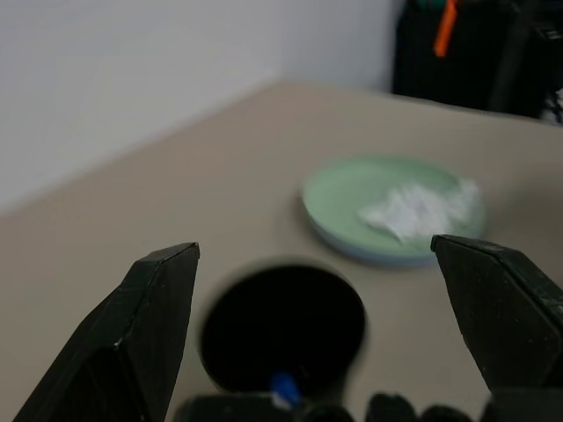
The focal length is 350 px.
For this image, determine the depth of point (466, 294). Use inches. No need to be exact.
3 inches
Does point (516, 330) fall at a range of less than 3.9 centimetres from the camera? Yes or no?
no
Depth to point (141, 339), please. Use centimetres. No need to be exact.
6 centimetres
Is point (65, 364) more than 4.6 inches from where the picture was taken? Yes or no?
no
